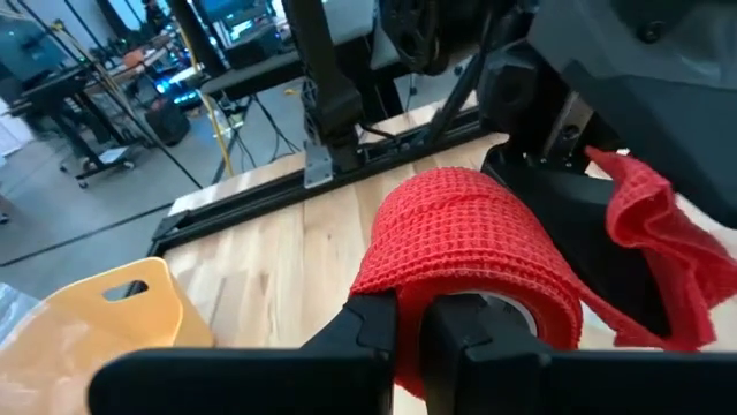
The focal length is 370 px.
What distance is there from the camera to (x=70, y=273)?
254.3cm

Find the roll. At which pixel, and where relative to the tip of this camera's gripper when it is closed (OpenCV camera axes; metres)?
(472,259), offset (0.012, -0.008, -0.028)

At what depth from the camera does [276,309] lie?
1.543 ft

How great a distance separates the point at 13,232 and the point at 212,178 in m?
2.269

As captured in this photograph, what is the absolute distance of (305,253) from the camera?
1.758 ft

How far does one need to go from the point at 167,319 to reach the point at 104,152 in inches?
174.30

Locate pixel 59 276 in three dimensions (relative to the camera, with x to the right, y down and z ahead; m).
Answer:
(-2.181, 0.453, 2.577)

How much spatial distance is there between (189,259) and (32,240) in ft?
12.215

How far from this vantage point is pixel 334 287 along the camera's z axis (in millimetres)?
467

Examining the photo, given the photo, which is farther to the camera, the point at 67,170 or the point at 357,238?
the point at 67,170

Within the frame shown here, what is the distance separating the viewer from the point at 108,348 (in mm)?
455

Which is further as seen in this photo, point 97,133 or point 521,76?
point 97,133

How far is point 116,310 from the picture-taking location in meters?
0.453

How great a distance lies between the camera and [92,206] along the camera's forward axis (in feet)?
11.063

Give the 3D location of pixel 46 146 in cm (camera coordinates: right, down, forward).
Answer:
(-394.9, -78.0, 448.5)

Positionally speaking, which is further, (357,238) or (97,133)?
(97,133)

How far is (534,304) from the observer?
0.084 meters

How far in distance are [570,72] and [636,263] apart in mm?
62
